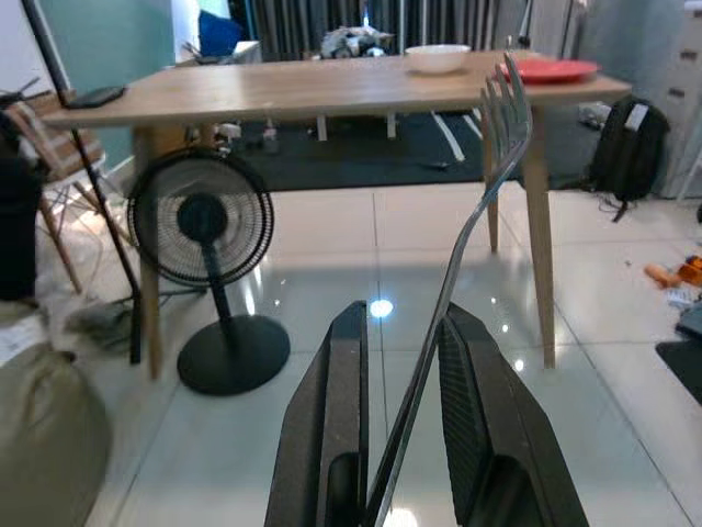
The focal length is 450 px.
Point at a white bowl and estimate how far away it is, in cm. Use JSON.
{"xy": [437, 58], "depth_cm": 93.2}
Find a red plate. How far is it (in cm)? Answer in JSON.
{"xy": [547, 69], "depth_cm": 84.6}
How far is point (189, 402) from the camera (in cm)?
104.8
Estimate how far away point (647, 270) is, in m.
1.415
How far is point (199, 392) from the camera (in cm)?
107.1
